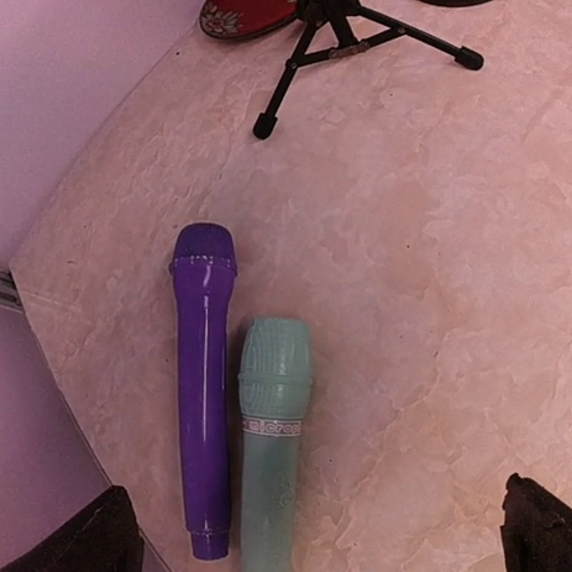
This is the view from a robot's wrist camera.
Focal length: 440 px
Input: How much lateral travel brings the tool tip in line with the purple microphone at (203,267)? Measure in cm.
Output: Left: 7.4cm
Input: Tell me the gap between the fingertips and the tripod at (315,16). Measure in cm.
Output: About 32.1cm
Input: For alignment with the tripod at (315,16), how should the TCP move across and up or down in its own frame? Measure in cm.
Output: Right: 0.1cm, up: 15.1cm
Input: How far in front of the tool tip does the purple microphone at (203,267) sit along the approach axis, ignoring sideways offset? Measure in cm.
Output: About 20.0cm
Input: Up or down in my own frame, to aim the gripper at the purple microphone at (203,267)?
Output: Down
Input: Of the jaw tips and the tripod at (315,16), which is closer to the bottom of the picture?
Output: The jaw tips
